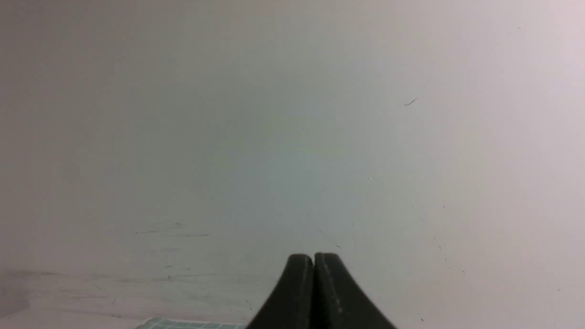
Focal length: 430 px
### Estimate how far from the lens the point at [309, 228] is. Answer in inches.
33.9 in.

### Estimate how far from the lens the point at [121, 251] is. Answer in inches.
39.3 in.

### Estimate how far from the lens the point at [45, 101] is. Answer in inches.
40.0 in.

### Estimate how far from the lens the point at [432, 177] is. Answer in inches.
30.8 in.

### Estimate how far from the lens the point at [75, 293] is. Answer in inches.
41.3 in.

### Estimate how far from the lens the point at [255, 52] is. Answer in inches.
33.8 in.

